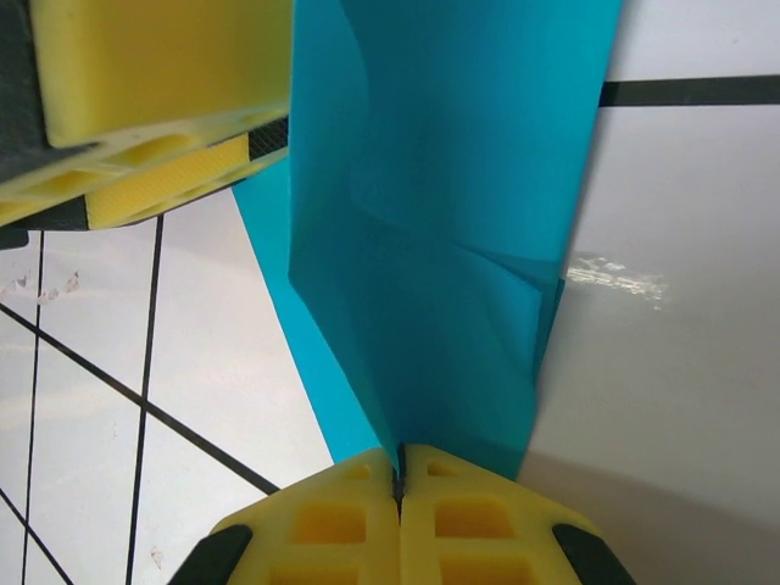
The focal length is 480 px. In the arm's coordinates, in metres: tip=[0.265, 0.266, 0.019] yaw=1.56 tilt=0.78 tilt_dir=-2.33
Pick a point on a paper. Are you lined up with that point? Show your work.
Paper: pixel (439, 244)
Spot straight below the gripper: (424, 464)
Offset right in the picture ~ 0.010 m
Offset up in the picture ~ 0.044 m
Picture right, in the arm's axes = (cos(yaw), sin(yaw)) = (cos(1.56), sin(1.56)) = (0.011, 1.000)
Picture up, in the arm's axes = (-sin(yaw), cos(yaw)) = (-1.000, 0.011)
Move = offset right * picture right + offset up * picture up = 0.010 * (0.011, 1.000) + 0.044 * (-1.000, 0.011) = (-0.044, 0.010) m
Target = tip + move = (0.265, 0.266) + (-0.044, 0.010) = (0.221, 0.276) m
Length of the move = sqrt((-0.044)**2 + 0.010**2) = 0.045 m
Lined up (within 0.02 m)? 0.045 >= 0.02, so no
